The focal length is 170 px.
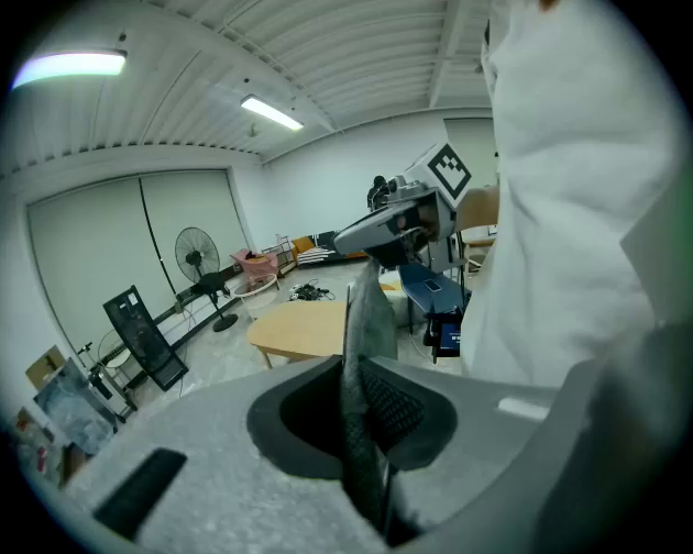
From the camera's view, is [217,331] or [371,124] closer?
[217,331]

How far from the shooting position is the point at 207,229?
2.53m

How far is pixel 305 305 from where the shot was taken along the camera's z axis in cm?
130.0

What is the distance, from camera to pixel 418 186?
16.2 centimetres

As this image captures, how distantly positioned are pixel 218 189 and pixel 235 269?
1.74m

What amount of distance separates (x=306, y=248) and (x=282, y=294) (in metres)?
1.49

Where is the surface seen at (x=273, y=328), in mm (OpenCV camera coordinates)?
(-510, 359, 1082)

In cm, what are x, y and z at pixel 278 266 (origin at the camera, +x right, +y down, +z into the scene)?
(-162.8, -24.9, 383.4)

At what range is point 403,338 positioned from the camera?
1.35 meters

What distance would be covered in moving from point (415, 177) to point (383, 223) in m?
0.08

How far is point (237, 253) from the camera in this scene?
113.68 inches

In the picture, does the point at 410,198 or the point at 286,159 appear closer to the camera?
the point at 410,198

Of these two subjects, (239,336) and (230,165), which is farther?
(230,165)

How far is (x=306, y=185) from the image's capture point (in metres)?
3.59

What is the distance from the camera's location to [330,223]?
3829 mm

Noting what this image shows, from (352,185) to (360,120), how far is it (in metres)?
1.40

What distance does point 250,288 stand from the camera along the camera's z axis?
6.975 feet
